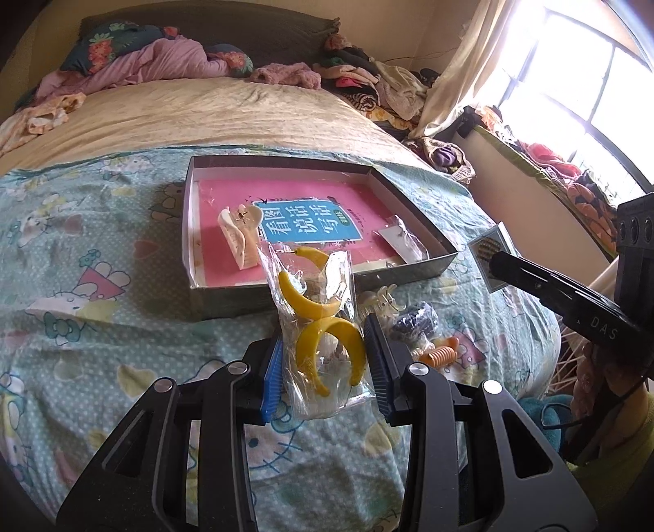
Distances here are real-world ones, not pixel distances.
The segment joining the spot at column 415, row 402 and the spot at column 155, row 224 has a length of 274 mm.
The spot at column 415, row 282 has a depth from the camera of 290 mm.
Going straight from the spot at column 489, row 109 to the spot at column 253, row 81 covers 1780 mm.
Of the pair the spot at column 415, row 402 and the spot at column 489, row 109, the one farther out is the spot at column 489, row 109.
